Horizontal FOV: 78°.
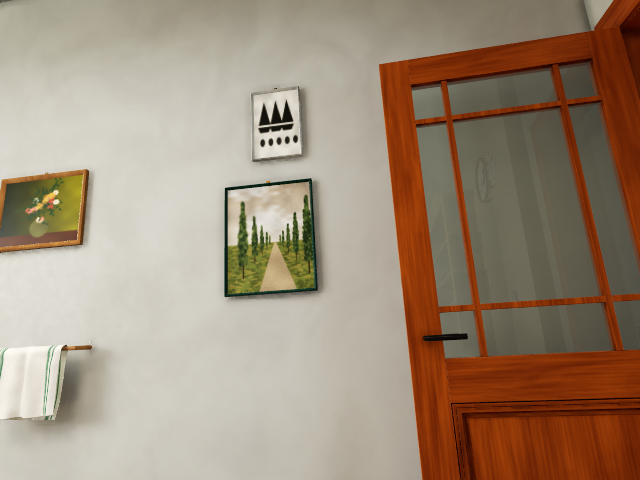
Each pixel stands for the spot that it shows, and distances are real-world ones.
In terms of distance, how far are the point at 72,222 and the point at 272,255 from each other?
2.802 ft

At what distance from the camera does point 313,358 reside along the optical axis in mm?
1341

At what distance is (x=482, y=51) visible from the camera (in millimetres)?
1328

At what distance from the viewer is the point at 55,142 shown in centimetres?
171.0

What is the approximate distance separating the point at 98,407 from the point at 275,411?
0.654m

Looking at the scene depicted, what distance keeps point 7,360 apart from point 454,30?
2070 millimetres

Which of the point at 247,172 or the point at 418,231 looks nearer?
the point at 418,231

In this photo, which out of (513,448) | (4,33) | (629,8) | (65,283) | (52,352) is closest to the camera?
(513,448)

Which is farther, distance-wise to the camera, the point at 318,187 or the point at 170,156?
the point at 170,156

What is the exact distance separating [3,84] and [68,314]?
1173 mm

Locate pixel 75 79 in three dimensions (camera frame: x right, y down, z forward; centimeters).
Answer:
(-110.3, -72.4, 177.3)

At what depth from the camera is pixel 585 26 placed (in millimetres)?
1469

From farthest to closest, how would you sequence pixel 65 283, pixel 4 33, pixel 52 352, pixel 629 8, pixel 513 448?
pixel 4 33 → pixel 65 283 → pixel 52 352 → pixel 629 8 → pixel 513 448

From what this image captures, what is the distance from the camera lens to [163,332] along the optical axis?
1.441 m

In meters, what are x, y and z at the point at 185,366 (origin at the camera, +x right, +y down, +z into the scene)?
(-0.479, 0.451, 1.400)

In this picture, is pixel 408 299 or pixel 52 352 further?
pixel 52 352

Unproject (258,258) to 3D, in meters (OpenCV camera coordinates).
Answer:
(-0.226, 0.068, 1.442)

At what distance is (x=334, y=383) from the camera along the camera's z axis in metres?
1.313

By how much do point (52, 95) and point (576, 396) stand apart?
2.291 metres

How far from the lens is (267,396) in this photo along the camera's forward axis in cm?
133.5

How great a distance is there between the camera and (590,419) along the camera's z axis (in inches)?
41.27

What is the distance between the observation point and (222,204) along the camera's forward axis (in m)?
1.524

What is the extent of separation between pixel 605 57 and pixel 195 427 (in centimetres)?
181.5
